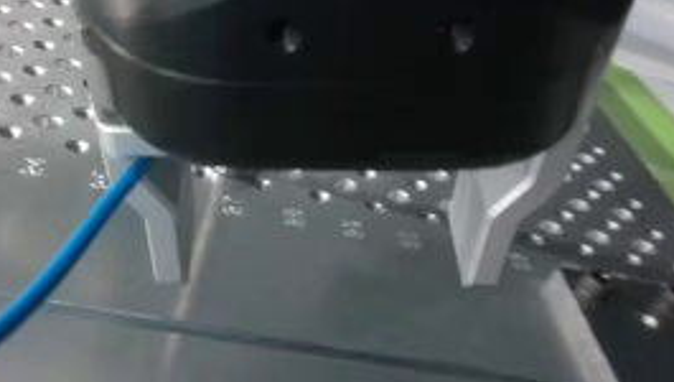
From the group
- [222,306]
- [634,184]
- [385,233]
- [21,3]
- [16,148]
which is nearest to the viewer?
[222,306]

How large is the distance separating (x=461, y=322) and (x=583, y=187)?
12.5 centimetres

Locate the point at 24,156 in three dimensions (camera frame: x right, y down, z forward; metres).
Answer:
(-0.092, -0.010, 0.221)

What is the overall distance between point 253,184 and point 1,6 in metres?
0.129

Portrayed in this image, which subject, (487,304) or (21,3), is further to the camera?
(21,3)

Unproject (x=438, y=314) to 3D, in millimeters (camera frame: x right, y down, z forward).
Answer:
(30, 36, 227)

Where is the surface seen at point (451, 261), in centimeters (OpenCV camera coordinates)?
(3.7, 2.3, 25.2)

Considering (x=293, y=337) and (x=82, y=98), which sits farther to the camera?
(x=82, y=98)

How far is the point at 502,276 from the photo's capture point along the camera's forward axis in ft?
0.835

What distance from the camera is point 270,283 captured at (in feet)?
0.698

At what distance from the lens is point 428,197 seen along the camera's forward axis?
0.279 metres

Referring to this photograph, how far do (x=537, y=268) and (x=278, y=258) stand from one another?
94mm

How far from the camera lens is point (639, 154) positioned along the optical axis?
37.6 cm

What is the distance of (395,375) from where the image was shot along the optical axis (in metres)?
0.200

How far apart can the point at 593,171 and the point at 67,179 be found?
224 millimetres

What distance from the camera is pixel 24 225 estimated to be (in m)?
0.198

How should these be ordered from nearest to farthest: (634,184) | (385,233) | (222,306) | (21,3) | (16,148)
(222,306) < (16,148) < (385,233) < (21,3) < (634,184)

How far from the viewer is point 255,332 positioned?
0.641 ft

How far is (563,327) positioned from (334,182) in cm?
8.7

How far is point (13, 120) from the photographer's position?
9.20 inches

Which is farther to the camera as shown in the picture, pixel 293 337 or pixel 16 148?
pixel 16 148

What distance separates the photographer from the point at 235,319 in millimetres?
197

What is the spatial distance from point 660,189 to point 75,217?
10.01 inches
